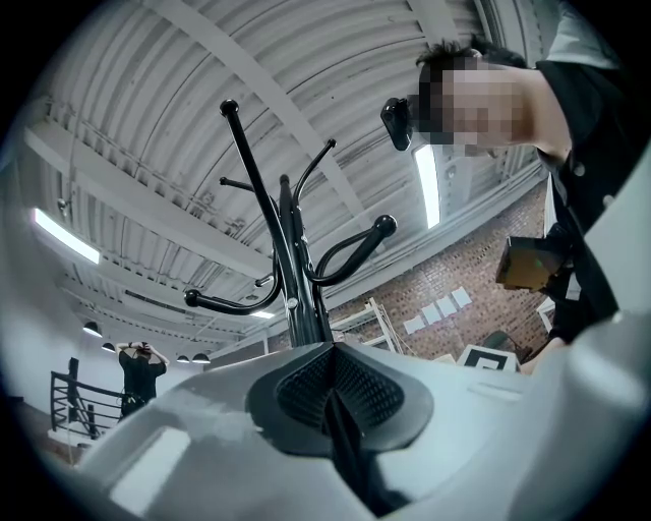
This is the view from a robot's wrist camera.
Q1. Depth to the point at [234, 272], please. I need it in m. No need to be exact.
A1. 2.3 metres.

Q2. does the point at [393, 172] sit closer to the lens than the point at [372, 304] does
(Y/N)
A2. Y.

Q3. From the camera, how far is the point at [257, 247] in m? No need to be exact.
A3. 2.1 metres.

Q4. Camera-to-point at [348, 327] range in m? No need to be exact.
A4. 2.5 metres.

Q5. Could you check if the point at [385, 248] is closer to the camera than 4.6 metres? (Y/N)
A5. Y.

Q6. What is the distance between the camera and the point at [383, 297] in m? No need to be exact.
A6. 2.5 metres.

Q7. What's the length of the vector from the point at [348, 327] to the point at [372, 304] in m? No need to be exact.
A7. 0.7 metres.

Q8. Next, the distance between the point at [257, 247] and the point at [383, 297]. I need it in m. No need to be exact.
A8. 2.2 metres.

